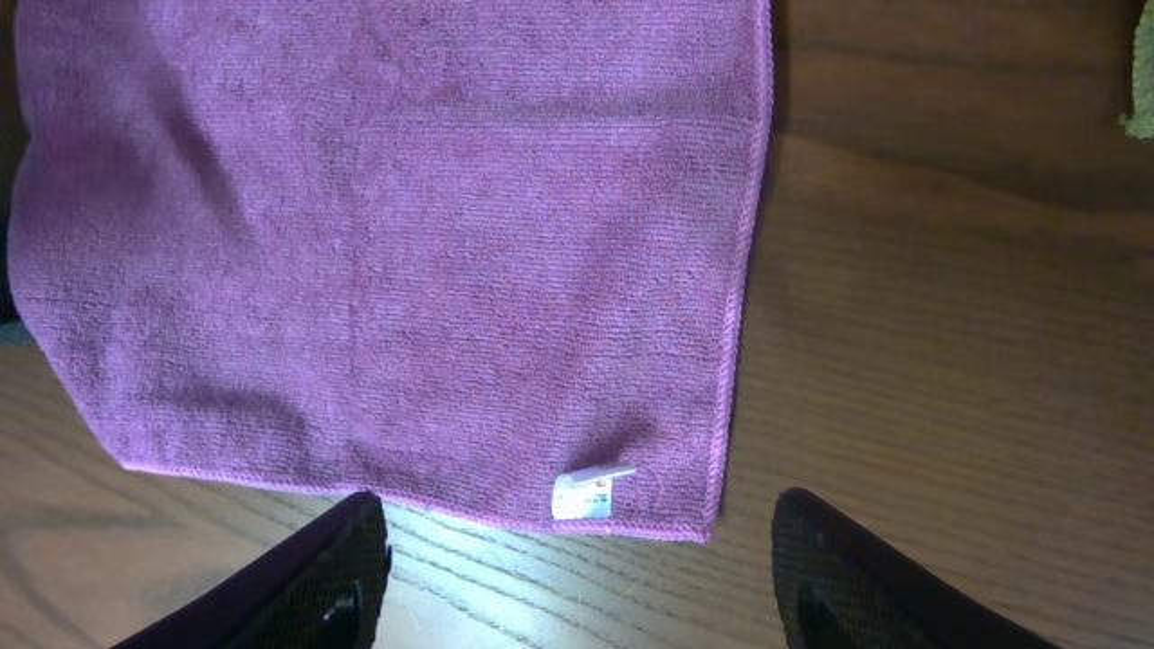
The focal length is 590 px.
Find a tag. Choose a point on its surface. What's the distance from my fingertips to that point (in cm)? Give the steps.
Where the fingertips would meet: pixel (570, 536), depth ≈ 9.5 cm
Tag: pixel (583, 487), depth ≈ 19.8 cm
Ahead = object depth − fingertip depth = 19.8 − 9.5 = 10.3 cm
Right of the fingertips ≈ 0.4 cm
Down from the fingertips ≈ 2.1 cm
Total distance = √(ahead² + right² + down²) = √(10.3² + 0.4² + 2.1²) = 10.5 cm
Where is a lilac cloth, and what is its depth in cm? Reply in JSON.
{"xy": [383, 219], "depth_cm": 21.2}
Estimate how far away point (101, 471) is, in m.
0.253
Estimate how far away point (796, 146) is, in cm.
18.2
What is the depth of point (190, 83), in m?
0.226
